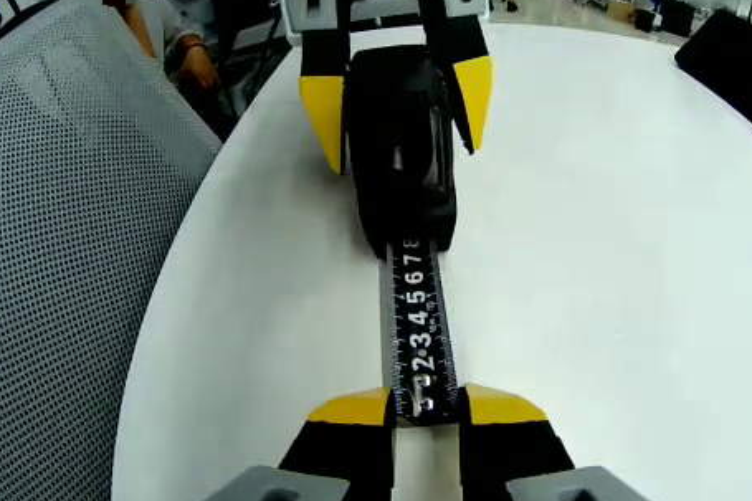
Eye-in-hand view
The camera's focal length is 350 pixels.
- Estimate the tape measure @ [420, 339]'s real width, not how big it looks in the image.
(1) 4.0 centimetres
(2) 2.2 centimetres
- 2
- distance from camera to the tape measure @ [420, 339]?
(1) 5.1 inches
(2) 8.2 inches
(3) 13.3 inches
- 1
